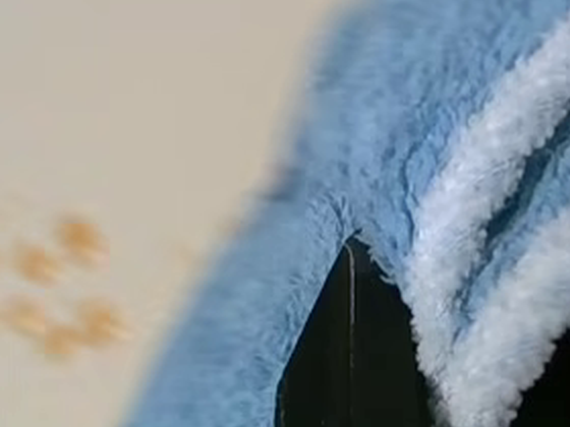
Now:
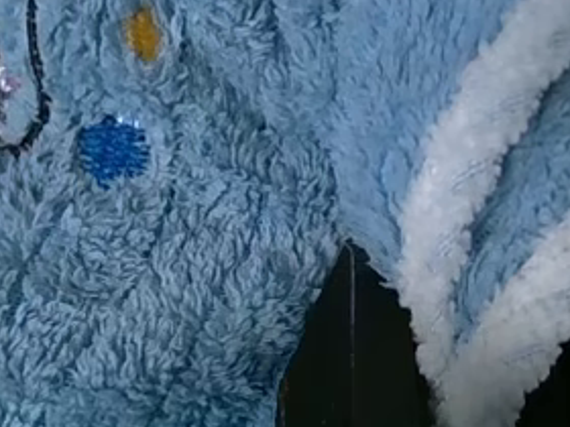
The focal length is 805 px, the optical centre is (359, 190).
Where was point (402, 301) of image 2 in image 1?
moved
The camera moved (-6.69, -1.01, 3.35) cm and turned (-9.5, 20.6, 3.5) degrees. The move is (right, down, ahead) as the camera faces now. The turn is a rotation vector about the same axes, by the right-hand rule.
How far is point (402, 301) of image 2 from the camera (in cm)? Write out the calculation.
In image 1: it moved, so can't triangulate
Depth ≈ 9.3 cm
